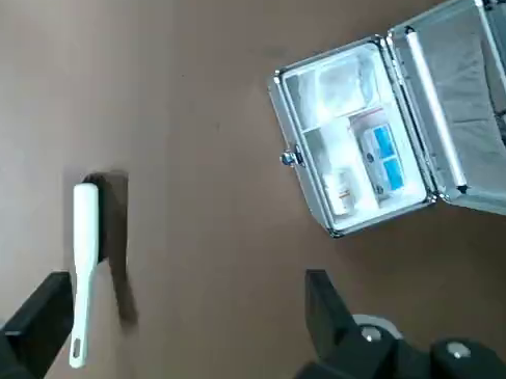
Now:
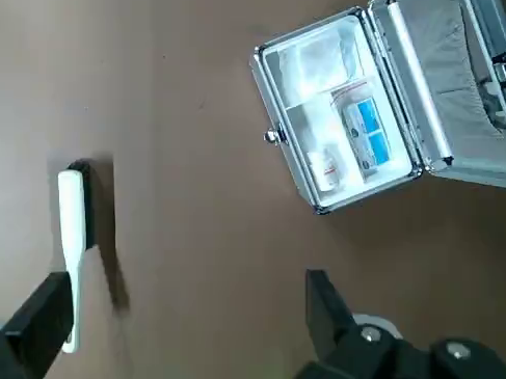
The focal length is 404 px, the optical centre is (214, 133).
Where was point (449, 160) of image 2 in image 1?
[463, 189]
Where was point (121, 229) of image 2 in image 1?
[132, 245]
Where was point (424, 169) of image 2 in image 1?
[438, 197]
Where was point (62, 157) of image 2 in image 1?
[77, 170]
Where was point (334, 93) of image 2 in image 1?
[351, 118]
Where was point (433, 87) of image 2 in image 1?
[450, 117]
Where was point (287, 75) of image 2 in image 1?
[305, 98]
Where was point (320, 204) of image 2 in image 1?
[334, 227]
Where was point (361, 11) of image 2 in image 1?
[380, 40]
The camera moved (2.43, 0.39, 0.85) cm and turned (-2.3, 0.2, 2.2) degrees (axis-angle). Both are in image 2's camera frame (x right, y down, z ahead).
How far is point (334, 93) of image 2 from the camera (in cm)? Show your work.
In image 1: (351, 118)
Lens distortion: small
Corrected for the turn = (351, 118) rotated by (2.3, -0.2, -2.2) degrees = (349, 97)
Parallax in x = 349 − 334 = 15 px
Pixels from centre = 349 − 214 = 135 px
Depth = (focal length × move right − pixels from centre × move ahead) / parallax = (404 × 2.43 − 135 × 0.85) / 15 = (981.72 − 114.75) / 15 = 866.97 / 15 = 57.8 cm
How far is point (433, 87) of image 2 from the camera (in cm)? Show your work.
In image 1: (450, 117)
Lens distortion: small
Corrected for the turn = (450, 117) rotated by (2.3, -0.2, -2.2) degrees = (448, 92)
Parallax in x = 448 − 433 = 15 px
Pixels from centre = 448 − 214 = 234 px
Depth = (focal length × move right − pixels from centre × move ahead) / parallax = (404 × 2.43 − 234 × 0.85) / 15 = (981.72 − 198.9) / 15 = 782.82 / 15 = 52.2 cm
